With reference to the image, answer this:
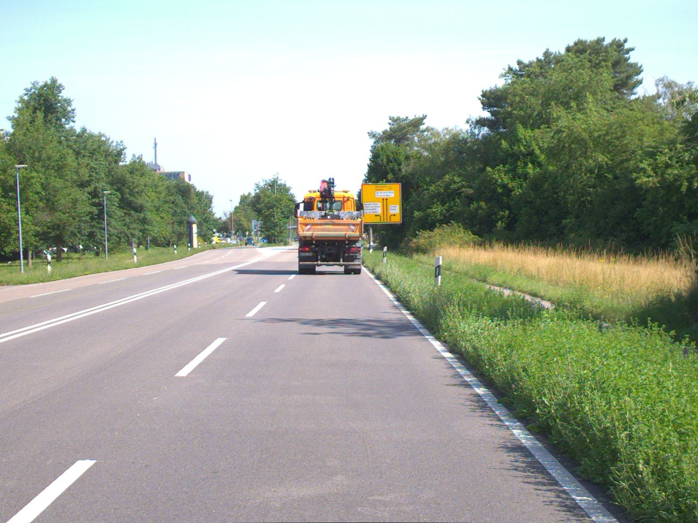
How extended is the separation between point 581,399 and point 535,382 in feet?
6.37

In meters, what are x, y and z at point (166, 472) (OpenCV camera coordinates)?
(-1.16, 1.34, 9.56)

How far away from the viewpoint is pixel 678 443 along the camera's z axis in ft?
25.9

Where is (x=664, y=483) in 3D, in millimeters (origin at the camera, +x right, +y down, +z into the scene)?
(1636, 1142, 7746)

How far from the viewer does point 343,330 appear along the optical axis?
2397 centimetres

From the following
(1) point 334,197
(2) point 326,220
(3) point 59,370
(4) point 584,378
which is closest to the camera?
(4) point 584,378

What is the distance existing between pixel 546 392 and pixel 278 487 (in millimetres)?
3867

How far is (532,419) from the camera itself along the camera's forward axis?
1214 centimetres

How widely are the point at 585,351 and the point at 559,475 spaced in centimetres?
354

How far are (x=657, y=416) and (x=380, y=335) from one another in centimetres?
1418

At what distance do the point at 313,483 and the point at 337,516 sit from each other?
124 cm

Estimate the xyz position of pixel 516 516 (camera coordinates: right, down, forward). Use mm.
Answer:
(916, 1387, 8191)

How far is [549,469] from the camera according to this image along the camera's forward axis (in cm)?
975

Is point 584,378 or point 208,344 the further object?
point 208,344

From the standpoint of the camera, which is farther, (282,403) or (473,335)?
(473,335)

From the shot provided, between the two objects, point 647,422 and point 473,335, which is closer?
point 647,422

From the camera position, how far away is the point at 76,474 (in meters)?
9.44

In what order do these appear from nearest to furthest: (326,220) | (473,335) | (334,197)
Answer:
1. (473,335)
2. (326,220)
3. (334,197)

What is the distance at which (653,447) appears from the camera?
26.7ft

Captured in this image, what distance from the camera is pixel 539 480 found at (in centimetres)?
938

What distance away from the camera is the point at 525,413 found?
12668mm

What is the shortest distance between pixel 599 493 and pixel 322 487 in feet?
5.45

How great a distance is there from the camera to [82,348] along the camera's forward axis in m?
19.7
